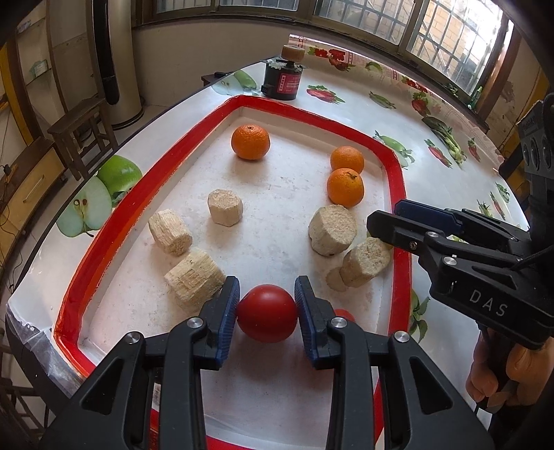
What's the z-distance of the point at (x=299, y=154) from the camera (millimetres)? Tell me briefly. Answer: Maybe 214 mm.
Find the depth of the point at (x=365, y=94). Give it in millimetres. Answer in a sentence. Answer: It's about 402 mm away.
In the actual world, the point at (x=255, y=400) is how far from the point at (x=270, y=227) (millimetres)? Tell me briefly. Answer: Straight line: 122 mm.
From the camera, how far is the point at (x=391, y=245) (millimetres)? Tell me briefly. Answer: About 129 mm from the camera.
